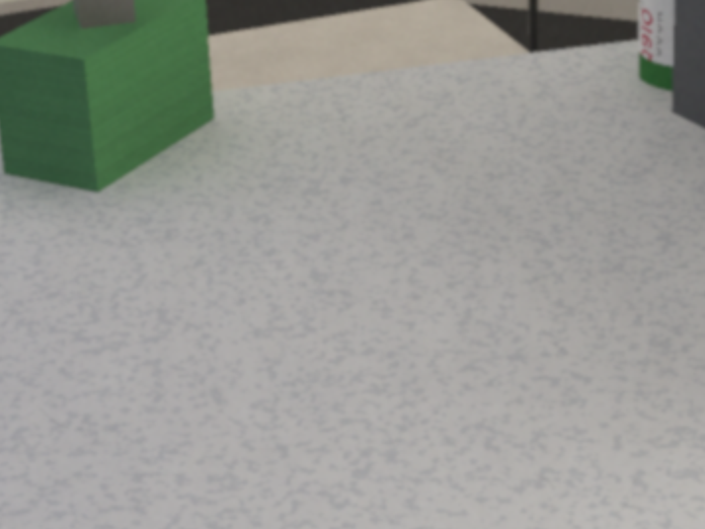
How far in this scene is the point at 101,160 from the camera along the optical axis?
1.147 m

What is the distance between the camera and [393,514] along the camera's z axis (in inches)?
33.53

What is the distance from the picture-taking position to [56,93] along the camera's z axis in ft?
3.726

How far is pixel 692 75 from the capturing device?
118.7 cm

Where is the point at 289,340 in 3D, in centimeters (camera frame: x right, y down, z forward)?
(-2.8, 3.4, 98.7)

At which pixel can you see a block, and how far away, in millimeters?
(105, 6), 1158 millimeters

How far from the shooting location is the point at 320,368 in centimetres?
96.2

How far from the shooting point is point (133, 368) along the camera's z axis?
0.969 metres

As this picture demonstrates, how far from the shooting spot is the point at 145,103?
46.16 inches

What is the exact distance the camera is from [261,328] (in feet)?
3.277
